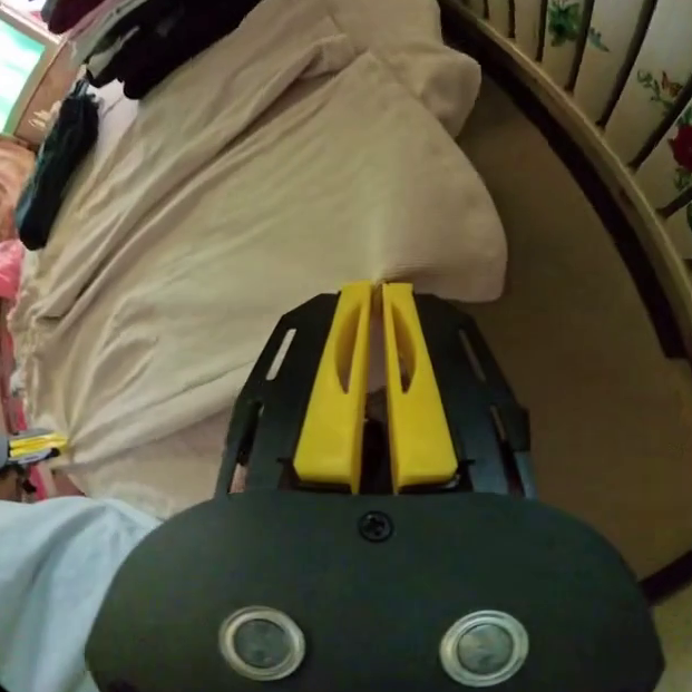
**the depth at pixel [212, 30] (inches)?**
Around 13.0 inches.

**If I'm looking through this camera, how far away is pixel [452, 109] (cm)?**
Around 22.8 centimeters.

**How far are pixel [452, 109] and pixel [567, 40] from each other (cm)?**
Around 64.6 centimeters.

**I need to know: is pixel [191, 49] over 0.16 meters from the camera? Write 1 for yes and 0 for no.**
1

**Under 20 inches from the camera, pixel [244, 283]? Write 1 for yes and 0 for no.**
1

